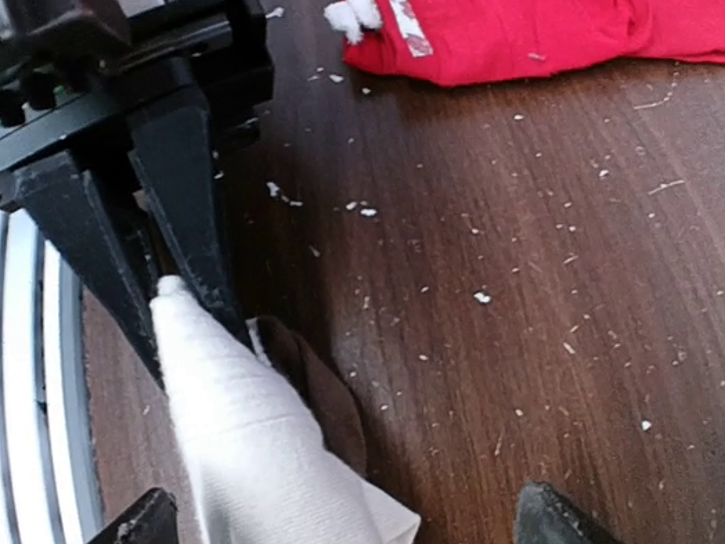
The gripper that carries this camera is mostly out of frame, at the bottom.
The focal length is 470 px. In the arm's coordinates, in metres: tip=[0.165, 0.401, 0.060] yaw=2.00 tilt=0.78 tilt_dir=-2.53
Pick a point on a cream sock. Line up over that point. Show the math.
Cream sock: at (253, 479)
Spot straight below the gripper: (356, 510)
Gap right in the image ≈ -0.021 m
Gap up in the image ≈ 0.009 m
Image right, in the arm's axes = (cos(yaw), sin(yaw)) = (cos(2.00), sin(2.00)) = (-0.416, 0.909)
Image up, in the arm's axes = (-sin(yaw), cos(yaw)) = (-0.909, -0.416)
Move = gap right * image right + gap up * image up = -0.021 * (-0.416, 0.909) + 0.009 * (-0.909, -0.416) = (0.001, -0.023) m
Goal = tip + move = (0.165, 0.401) + (0.001, -0.023) = (0.166, 0.378) m
Length of the move = sqrt(0.001^2 + (-0.023)^2) = 0.023 m
Lined up to begin with (within 0.02 m)? 0.023 >= 0.02, so no
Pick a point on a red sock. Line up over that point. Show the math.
Red sock: at (543, 7)
Spot straight below the gripper: (356, 510)
Gap right in the image ≈ 0.084 m
Gap up in the image ≈ 0.181 m
Image right, in the arm's axes = (cos(yaw), sin(yaw)) = (cos(2.00), sin(2.00)) = (-0.416, 0.909)
Image up, in the arm's axes = (-sin(yaw), cos(yaw)) = (-0.909, -0.416)
Move = gap right * image right + gap up * image up = 0.084 * (-0.416, 0.909) + 0.181 * (-0.909, -0.416) = (-0.199, 0.001) m
Goal = tip + move = (0.165, 0.401) + (-0.199, 0.001) = (-0.034, 0.402) m
Length of the move = sqrt((-0.199)^2 + 0.001^2) = 0.199 m
Lined up to begin with (within 0.02 m)? 0.199 >= 0.02, so no
